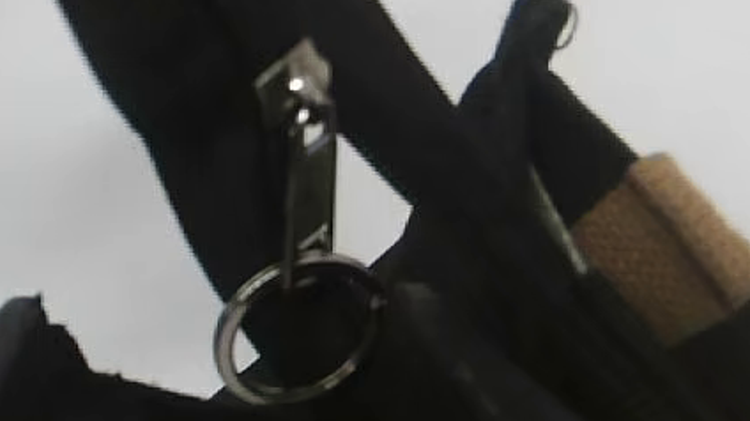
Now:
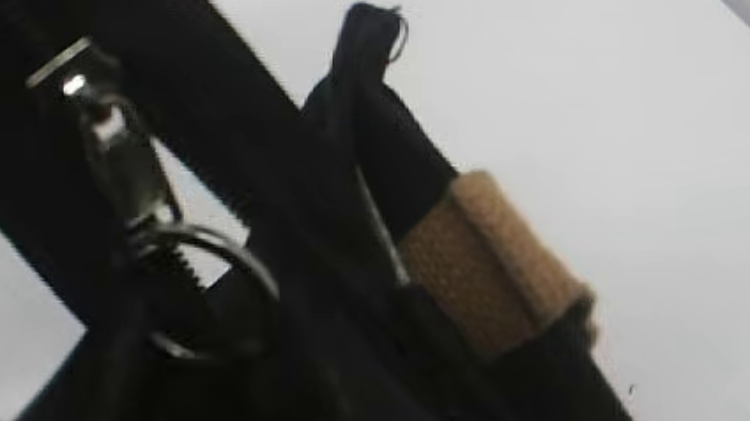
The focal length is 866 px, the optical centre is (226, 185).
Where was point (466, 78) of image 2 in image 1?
[611, 61]
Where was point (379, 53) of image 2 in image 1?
[547, 40]
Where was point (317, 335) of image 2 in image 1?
on the gripper
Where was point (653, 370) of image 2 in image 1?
out of view
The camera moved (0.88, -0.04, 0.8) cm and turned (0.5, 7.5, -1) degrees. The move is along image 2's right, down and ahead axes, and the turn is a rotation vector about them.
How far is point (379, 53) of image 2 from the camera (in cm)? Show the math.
Match in image 1: (547, 40)
Lens distortion: small
Without the rotation = (547, 40) rotated by (-0.5, -7.5, 1) degrees = (425, 58)
Parallax in x = 425 − 379 = 46 px
Pixels from centre = 425 − 226 = 199 px
Depth = (focal length × move right − pixels from centre × move ahead) / parallax = (866 × 0.88 − 199 × 0.8) / 46 = (762.08 − 159.2) / 46 = 602.88 / 46 = 13.1 cm
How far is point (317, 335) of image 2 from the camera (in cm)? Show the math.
Match in image 1: it moves with the camera, so can't triangulate
Depth ≈ 10.2 cm
